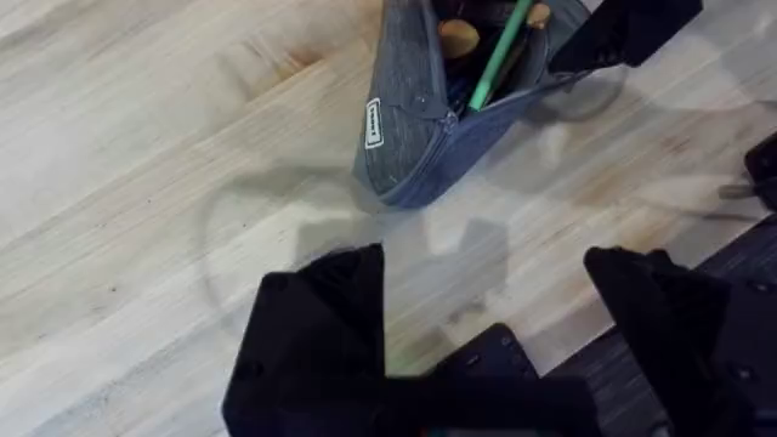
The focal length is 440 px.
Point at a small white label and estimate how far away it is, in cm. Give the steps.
Location: (373, 132)
Endpoints: (374, 98), (374, 147)
Size in pixels = 147 - 98 = 49 px
Actual size ~ 4.0 cm
Depth = focal length * actual size / size in pixels = 440 * 4.0 / 49 = 35.9 cm
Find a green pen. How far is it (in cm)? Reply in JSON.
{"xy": [516, 20], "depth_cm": 34.8}
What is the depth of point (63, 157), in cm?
35.7
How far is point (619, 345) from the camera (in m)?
0.434
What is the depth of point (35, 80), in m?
0.351
